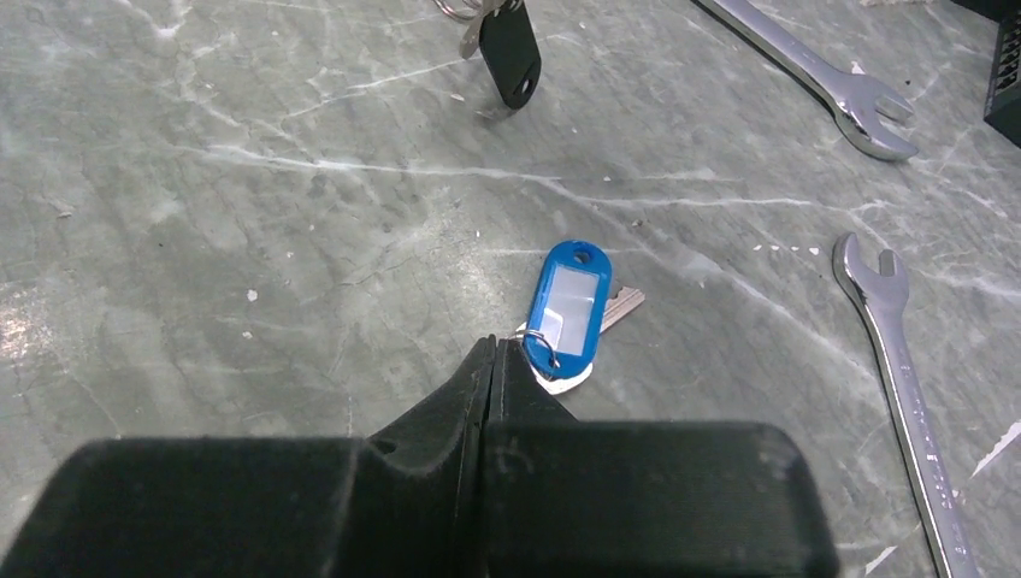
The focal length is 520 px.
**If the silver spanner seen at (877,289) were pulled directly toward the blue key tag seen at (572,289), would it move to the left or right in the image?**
left

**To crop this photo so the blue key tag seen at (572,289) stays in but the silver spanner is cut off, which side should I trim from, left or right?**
right

